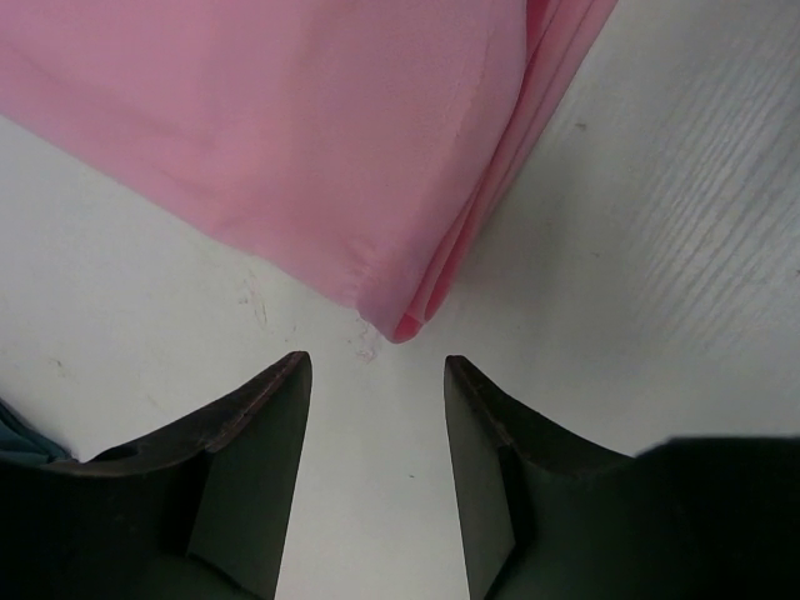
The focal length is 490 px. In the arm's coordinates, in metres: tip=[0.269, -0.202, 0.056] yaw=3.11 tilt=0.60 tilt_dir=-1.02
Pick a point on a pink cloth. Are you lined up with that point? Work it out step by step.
Pink cloth: at (343, 138)
Spot straight below the gripper: (410, 324)
Gap right in the picture ≈ -0.027 m
Gap up in the picture ≈ 0.063 m
Picture right, in the arm's axes = (cos(yaw), sin(yaw)) = (cos(3.11), sin(3.11)) = (-1.000, 0.032)
Picture up, in the arm's axes = (-sin(yaw), cos(yaw)) = (-0.032, -1.000)
Move = gap right · picture right + gap up · picture up = -0.027 · (-1.000, 0.032) + 0.063 · (-0.032, -1.000) = (0.025, -0.064) m
New position = tip + move = (0.269, -0.202) + (0.025, -0.064) = (0.294, -0.266) m
Length of the move = √(0.025² + (-0.064)²) = 0.069 m
Lined up (within 0.02 m)? 0.069 ≥ 0.02, so no
